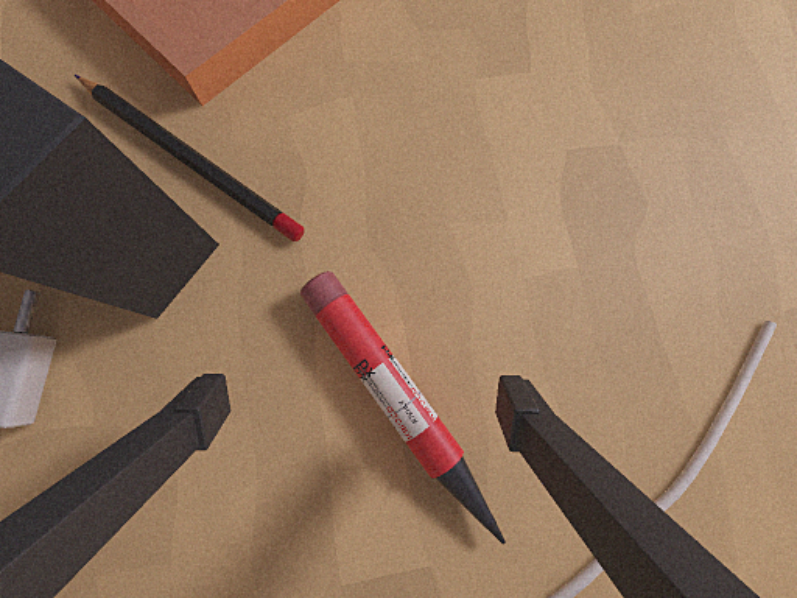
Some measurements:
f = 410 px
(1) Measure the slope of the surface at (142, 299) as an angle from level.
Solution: roughly 90°
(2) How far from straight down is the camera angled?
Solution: roughly 12°
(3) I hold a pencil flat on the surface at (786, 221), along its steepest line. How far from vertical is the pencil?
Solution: roughly 90°
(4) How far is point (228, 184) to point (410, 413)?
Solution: roughly 11.9 centimetres
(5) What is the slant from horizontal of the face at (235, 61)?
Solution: roughly 90°
